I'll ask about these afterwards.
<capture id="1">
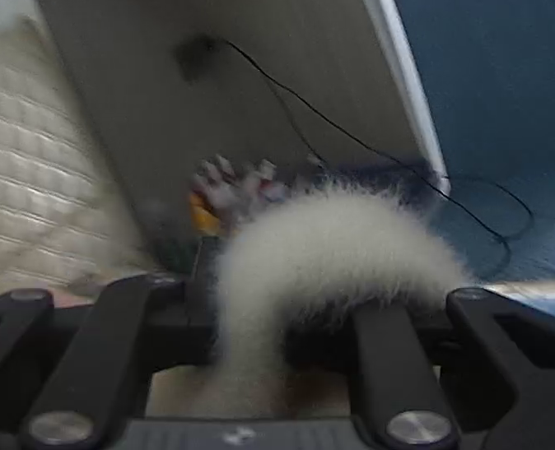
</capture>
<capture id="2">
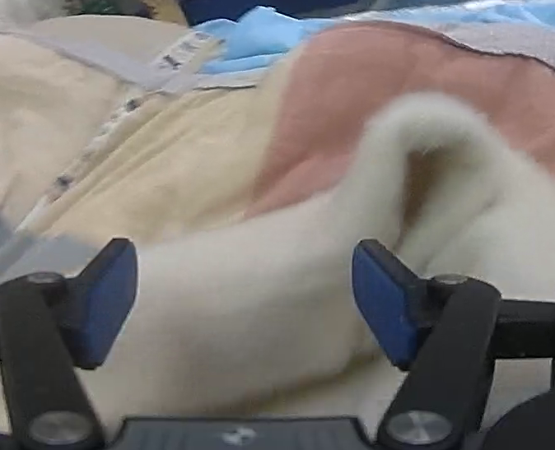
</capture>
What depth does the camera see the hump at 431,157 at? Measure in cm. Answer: 20.4cm
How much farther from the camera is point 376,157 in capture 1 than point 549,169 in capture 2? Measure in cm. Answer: 101.1cm
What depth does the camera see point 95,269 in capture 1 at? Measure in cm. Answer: 104.8cm
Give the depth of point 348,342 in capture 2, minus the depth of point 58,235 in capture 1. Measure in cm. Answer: -79.2cm
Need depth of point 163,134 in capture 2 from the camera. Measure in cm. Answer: 41.9cm
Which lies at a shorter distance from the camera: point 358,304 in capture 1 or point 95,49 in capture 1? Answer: point 358,304 in capture 1
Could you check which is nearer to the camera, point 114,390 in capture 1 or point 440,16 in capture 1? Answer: point 114,390 in capture 1
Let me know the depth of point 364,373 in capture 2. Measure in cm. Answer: 21.4cm
